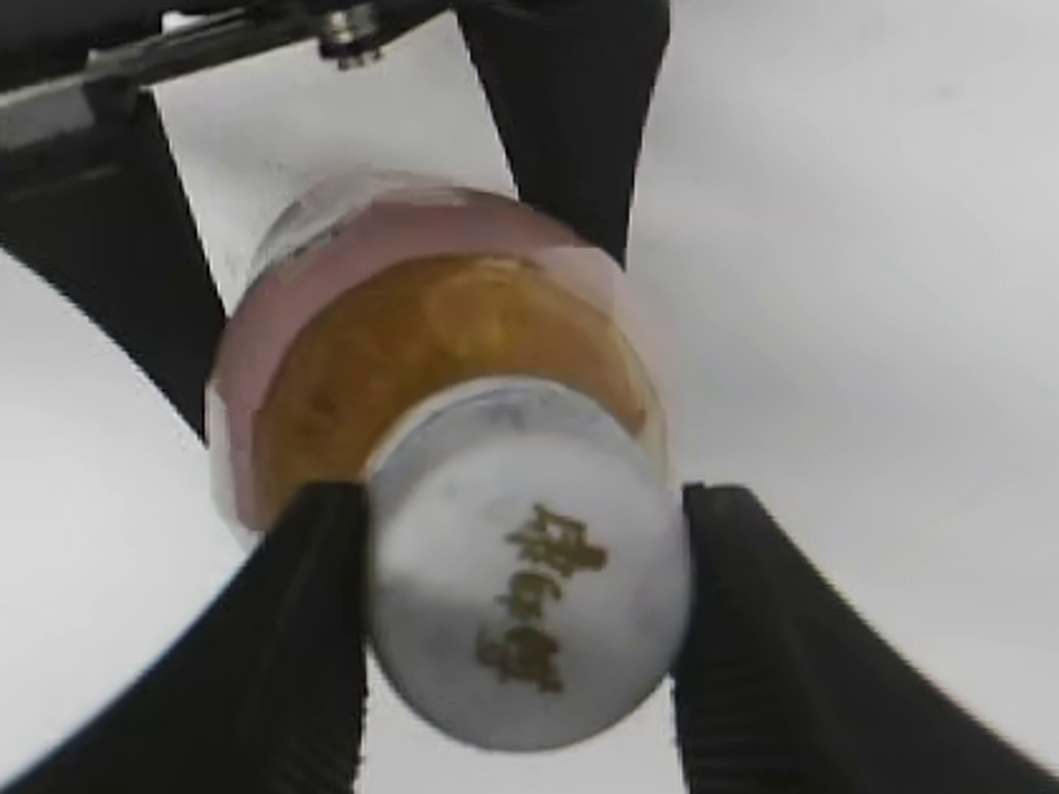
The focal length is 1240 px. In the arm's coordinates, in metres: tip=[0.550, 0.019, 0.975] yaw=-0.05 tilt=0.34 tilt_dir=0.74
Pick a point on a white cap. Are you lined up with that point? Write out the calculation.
White cap: at (526, 613)
Spot straight below the gripper: (527, 582)
Gap right in the picture ≈ -0.002 m
Gap up in the picture ≈ 0.001 m
Picture right, in the arm's axes = (cos(yaw), sin(yaw)) = (cos(-0.05), sin(-0.05)) = (0.999, -0.050)
Picture up, in the arm's axes = (-sin(yaw), cos(yaw)) = (0.050, 0.999)
Move = gap right × picture right + gap up × picture up = -0.002 × (0.999, -0.050) + 0.001 × (0.050, 0.999) = (-0.002, 0.001) m
Goal = tip + move = (0.550, 0.019) + (-0.002, 0.001) = (0.548, 0.020) m
Length of the move = √((-0.002)² + 0.001²) = 0.002 m
Lined up (within 0.02 m)? 0.002 < 0.02, so yes
